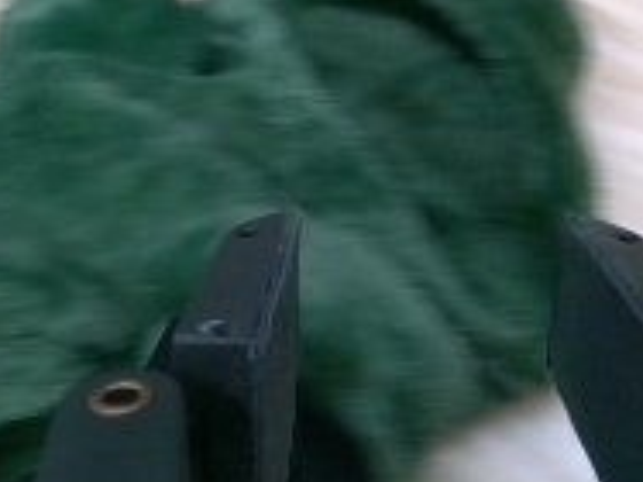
Q: what is distance of the surface at (232, 301) to the camera
Use inches. Reply in plain English.
A: The photo places the surface at (232, 301) at a depth of 3.0in.
Q: What depth does the camera see the surface at (146, 91) at (inches)? Reply in plain English.
A: Along the camera's viewing axis, the surface at (146, 91) is 6.8in out.
Q: Where along the depth axis is the surface at (479, 173), counting from the camera (inches)? Reply in plain English.
A: The surface at (479, 173) has a depth from the camera of 6.8in.
Q: Give the depth of the surface at (637, 215) relative to the camera. Use inches. Reply in plain English.
A: Along the camera's viewing axis, the surface at (637, 215) is 7.2in out.
Q: What's the range from the camera to the surface at (180, 194) (inches)? Reply in plain English.
A: The z-distance from the camera to the surface at (180, 194) is 6.3in.
Q: How far away does the surface at (276, 425) sit from the point where this was shot (inches)? Reply in plain English.
A: From where the picture was taken, the surface at (276, 425) is about 3.1in away.
